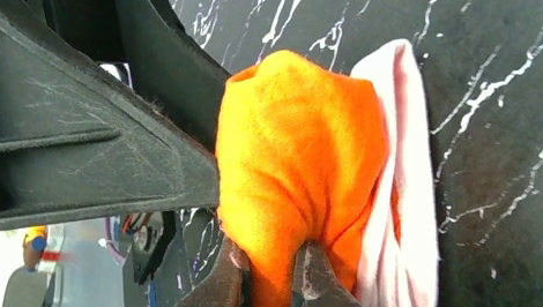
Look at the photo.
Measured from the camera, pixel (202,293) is 98mm away.
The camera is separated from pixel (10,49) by 151mm.
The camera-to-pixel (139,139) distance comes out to 147mm.
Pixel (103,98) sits 147mm from the camera.
